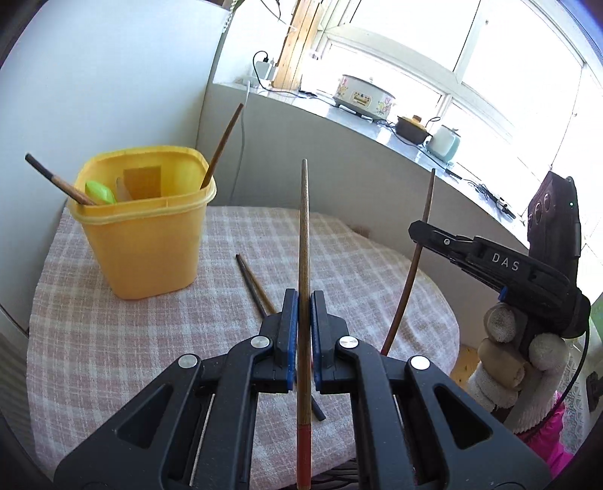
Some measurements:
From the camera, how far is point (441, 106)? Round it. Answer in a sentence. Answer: Its depth is about 89 cm.
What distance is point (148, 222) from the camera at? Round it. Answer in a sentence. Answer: Its depth is about 16 cm.
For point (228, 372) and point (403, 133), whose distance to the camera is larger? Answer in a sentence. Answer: Point (403, 133) is more distant.
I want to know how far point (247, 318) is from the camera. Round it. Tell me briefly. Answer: Around 26 cm.
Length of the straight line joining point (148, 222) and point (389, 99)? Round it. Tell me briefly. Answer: ~95 cm
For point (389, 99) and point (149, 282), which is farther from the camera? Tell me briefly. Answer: point (389, 99)
